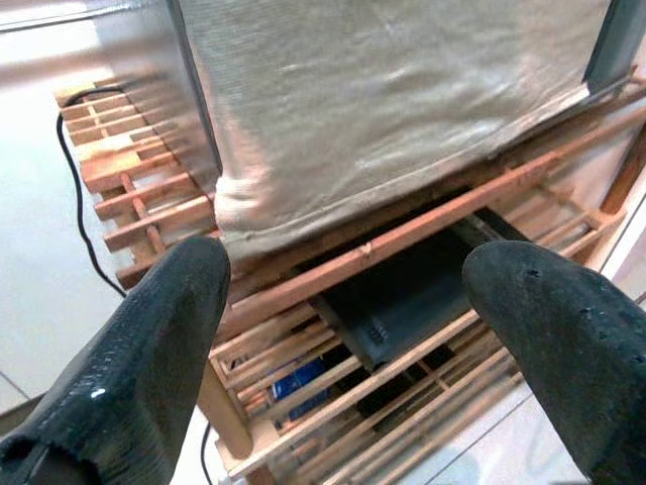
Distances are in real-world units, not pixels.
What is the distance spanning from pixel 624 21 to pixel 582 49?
60 mm

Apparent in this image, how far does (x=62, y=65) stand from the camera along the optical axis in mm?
533

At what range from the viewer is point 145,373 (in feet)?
0.20

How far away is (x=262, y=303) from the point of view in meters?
0.24

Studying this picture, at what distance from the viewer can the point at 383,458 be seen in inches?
28.30

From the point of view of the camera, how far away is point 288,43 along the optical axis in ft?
0.61

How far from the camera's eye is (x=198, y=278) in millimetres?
82

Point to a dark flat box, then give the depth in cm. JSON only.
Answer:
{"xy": [404, 292], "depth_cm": 43.3}

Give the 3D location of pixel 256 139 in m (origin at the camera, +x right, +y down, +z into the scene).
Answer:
(-0.032, -0.049, 0.206)

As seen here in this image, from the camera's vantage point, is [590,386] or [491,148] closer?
[590,386]

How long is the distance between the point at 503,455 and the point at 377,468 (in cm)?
24.6

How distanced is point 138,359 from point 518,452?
2.934 feet

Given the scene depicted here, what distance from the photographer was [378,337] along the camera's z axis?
1.313 ft

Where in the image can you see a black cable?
(79, 202)

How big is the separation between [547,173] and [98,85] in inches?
21.71

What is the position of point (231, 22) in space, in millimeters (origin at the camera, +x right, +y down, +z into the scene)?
(-37, -90, 171)

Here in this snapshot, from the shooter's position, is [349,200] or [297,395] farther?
[297,395]

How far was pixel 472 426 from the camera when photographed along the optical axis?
80.0 cm

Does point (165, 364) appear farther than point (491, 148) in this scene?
No
